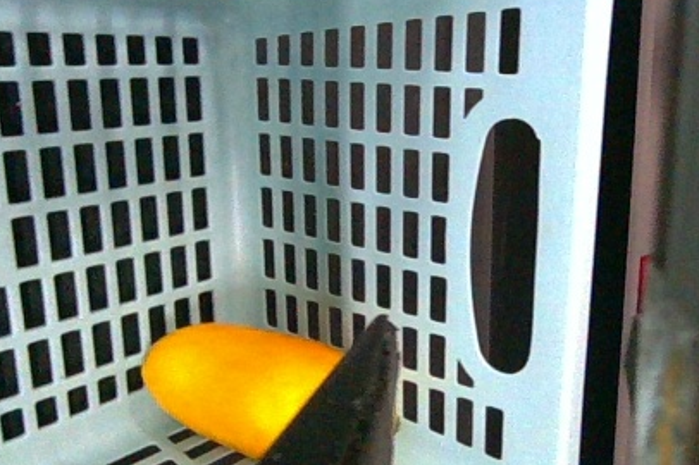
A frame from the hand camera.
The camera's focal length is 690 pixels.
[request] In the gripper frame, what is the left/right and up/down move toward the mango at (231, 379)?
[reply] Left: 10.0 cm; down: 14.8 cm
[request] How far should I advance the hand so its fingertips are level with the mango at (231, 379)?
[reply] 14.3 cm
